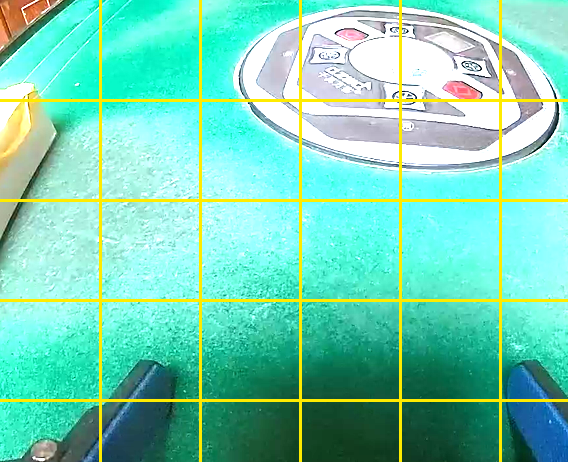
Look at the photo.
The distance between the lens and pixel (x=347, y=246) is 142 millimetres.
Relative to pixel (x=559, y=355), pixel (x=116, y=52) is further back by 173 millimetres.
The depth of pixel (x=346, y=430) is 103 millimetres.
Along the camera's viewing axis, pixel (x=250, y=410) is 110 millimetres out.
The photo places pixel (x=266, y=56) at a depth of 237 millimetres.
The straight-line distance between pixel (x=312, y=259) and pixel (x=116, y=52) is 249 millimetres.
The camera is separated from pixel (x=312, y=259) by 140 millimetres.
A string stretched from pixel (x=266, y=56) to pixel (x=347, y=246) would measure 153 millimetres.
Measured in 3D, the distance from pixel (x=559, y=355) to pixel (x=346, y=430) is 74 millimetres.
